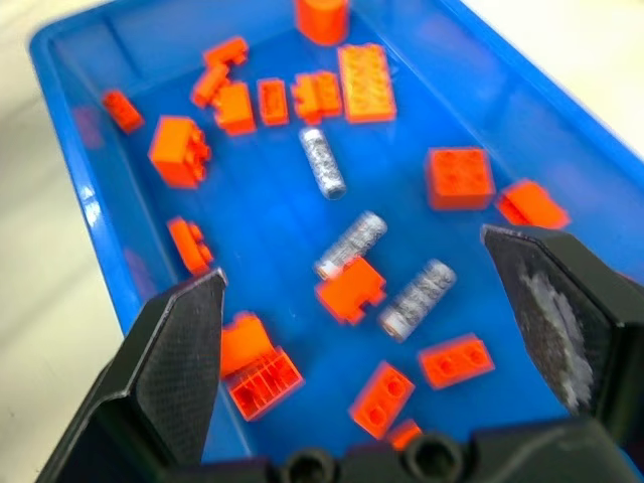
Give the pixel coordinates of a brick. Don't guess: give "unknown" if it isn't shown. (349, 288)
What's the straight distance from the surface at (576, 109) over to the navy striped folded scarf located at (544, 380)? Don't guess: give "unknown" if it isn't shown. unknown
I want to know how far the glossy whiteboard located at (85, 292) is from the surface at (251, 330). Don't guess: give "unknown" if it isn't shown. unknown
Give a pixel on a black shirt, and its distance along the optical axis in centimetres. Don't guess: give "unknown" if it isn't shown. unknown
